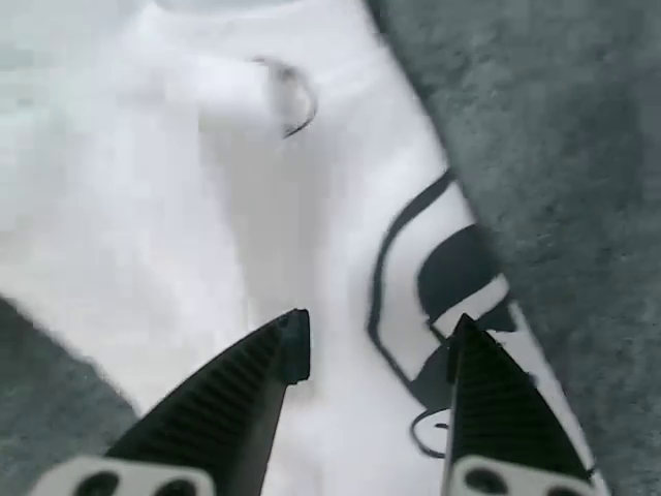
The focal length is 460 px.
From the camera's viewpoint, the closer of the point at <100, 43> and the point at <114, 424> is the point at <100, 43>.
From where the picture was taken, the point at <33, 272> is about 15.2 cm away.
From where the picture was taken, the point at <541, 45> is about 13.6 cm away.
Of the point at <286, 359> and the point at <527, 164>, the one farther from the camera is the point at <527, 164>.
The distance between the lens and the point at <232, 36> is 13.1 cm.
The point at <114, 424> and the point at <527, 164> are 17.2 cm apart.
